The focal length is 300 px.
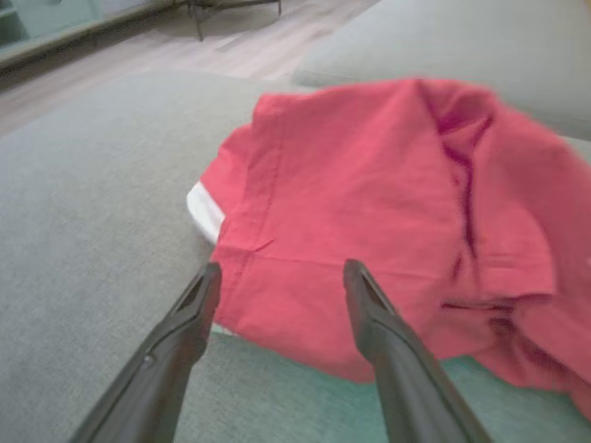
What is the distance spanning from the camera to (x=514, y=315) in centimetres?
13.1

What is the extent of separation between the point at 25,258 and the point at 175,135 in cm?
18.1

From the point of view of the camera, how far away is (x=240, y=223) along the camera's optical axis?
16.0 cm

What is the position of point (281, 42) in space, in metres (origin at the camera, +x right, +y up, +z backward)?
(-0.087, 1.036, -1.831)

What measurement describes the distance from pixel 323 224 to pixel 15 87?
2283 mm

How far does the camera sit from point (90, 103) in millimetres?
426

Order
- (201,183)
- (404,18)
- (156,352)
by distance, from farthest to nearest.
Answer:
(404,18) > (201,183) > (156,352)

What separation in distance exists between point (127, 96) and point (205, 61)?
1.418 metres

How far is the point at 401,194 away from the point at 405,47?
0.534 metres

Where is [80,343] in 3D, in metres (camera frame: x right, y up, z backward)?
(-0.132, -0.075, -0.173)

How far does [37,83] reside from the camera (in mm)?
1616

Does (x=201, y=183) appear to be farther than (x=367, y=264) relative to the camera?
Yes

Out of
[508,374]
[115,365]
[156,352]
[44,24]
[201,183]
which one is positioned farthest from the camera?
[44,24]

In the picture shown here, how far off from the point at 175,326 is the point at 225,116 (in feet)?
1.040

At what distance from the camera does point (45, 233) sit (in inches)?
9.29

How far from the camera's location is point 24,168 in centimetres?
30.7

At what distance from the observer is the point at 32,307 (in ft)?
0.630

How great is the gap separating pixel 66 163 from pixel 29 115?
4.859ft

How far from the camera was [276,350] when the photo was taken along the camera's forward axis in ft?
0.448

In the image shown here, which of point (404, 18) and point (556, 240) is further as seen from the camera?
point (404, 18)

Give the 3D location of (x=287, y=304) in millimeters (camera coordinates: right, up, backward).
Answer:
(-4, -39, -139)

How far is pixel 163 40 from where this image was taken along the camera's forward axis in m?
1.994

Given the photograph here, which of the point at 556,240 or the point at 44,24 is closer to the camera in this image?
the point at 556,240
